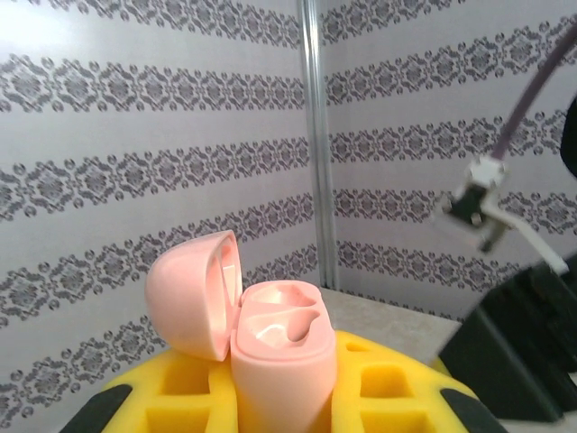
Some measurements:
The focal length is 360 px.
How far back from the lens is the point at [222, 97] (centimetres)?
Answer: About 67.9 cm.
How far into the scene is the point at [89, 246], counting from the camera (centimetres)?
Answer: About 52.4 cm.
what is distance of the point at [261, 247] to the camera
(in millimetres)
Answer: About 780 mm.
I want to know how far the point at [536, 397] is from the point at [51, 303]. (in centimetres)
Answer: About 55.2 cm.
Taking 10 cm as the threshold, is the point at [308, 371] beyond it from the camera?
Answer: No.
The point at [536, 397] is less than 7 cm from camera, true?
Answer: No.
